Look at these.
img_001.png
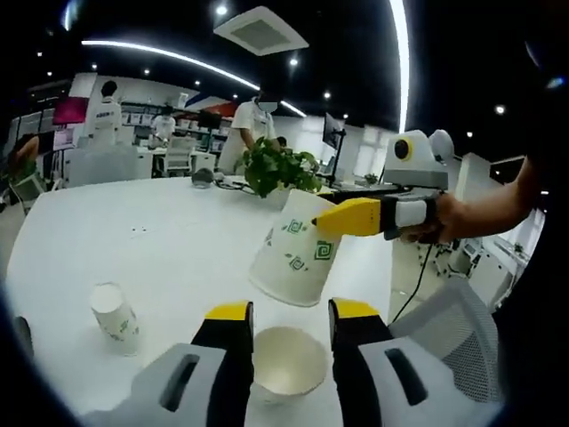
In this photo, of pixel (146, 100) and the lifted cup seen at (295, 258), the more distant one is pixel (146, 100).
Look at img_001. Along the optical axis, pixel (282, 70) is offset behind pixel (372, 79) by fifty-six centimetres.
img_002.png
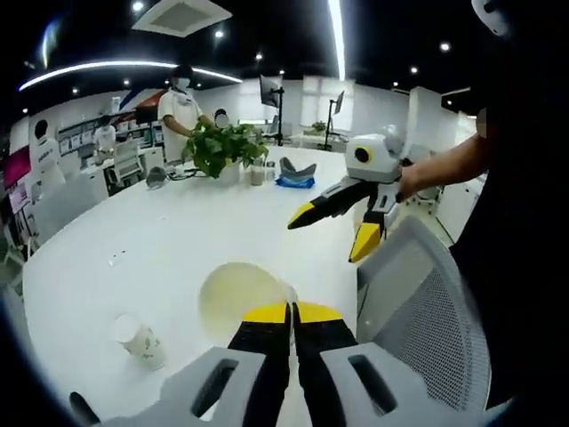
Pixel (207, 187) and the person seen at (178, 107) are one hundred eight centimetres apart.
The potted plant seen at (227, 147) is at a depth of seventy-one centimetres.
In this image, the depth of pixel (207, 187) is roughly eighty-one centimetres.
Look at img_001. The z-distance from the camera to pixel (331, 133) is two hundred nine centimetres.
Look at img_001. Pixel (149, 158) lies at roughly two hundred six centimetres from the camera.
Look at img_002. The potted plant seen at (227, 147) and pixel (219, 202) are twenty-three centimetres apart.
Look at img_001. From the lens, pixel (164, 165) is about two hundred thirty-seven centimetres away.
